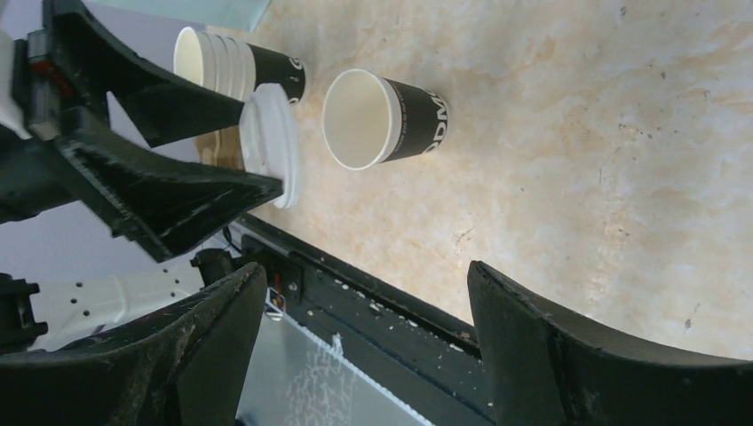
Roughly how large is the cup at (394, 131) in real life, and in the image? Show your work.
Physical span ≈ 11.9 cm
Opposite edges: (323, 108), (438, 146)
Apparent span = √((438 - 323)² + (146 - 108)²) = 121 px
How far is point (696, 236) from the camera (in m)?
0.27
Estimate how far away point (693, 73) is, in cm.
25.9
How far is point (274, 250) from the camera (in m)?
0.67
